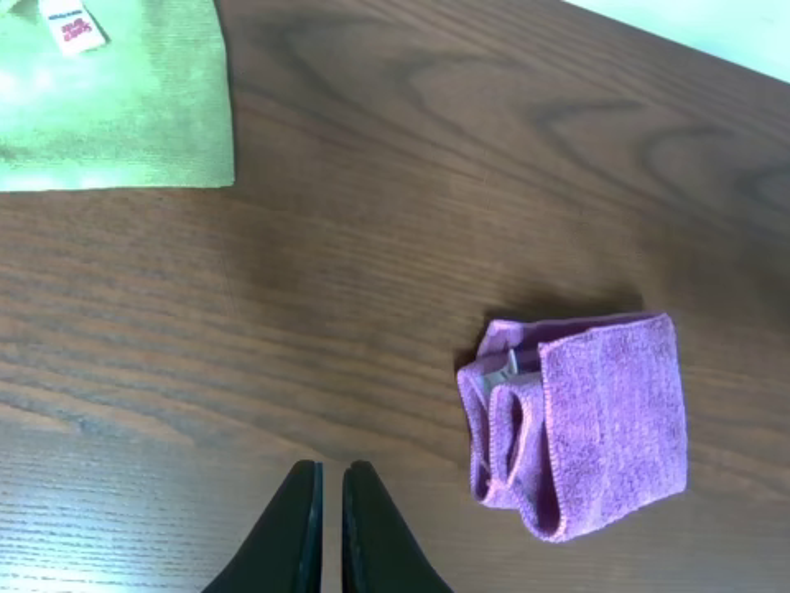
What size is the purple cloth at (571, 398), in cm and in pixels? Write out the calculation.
Physical size: about 12.7 cm
Edges: (562, 321), (587, 532)
Apparent size = sqrt((587 - 562)^2 + (532 - 321)^2) = 212 px
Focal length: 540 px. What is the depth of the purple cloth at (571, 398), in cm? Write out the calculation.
Distance from the camera = focal length * physical size / apparent size = 540 * 12.7 / 212 = 32.3 cm
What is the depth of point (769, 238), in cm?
43.4
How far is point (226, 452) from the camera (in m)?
0.30
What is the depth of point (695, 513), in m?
0.38
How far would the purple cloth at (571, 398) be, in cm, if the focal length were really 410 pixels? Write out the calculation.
Distance from the camera = focal length * physical size / apparent size = 410 * 12.7 / 212 = 24.6 cm
